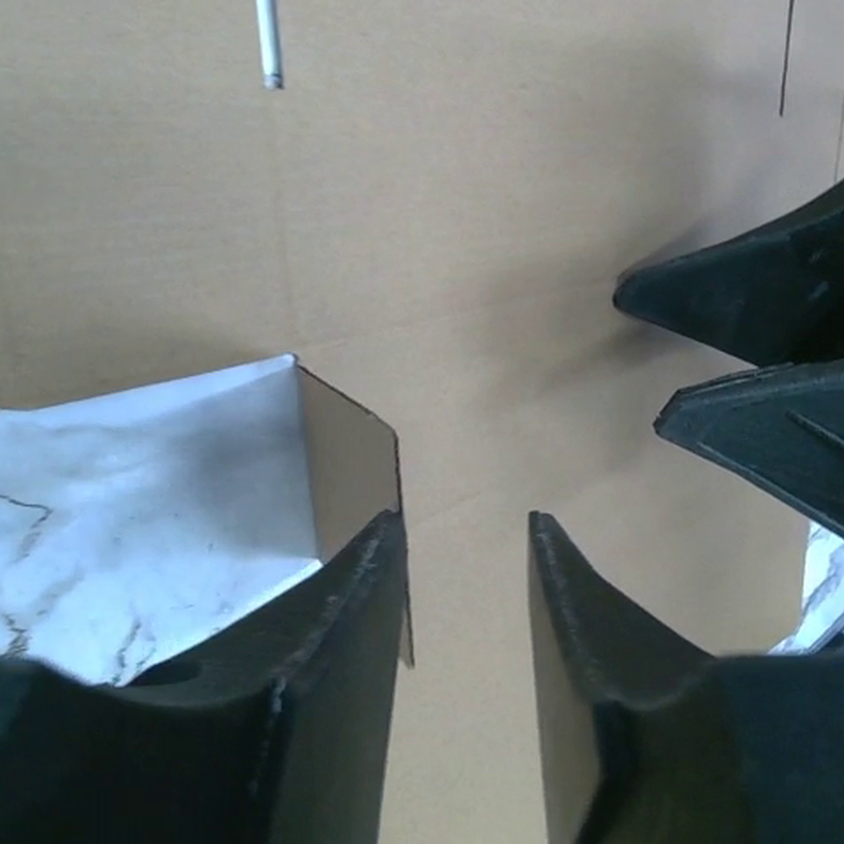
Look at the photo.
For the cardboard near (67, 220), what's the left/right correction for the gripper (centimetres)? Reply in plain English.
I need to move sideways to line up with the cardboard near (67, 220), and the move is 7.6 cm to the left.
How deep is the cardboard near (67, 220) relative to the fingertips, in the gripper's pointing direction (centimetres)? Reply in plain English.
The fingertips would draw even with the cardboard near (67, 220) after a forward move of 4.4 cm.
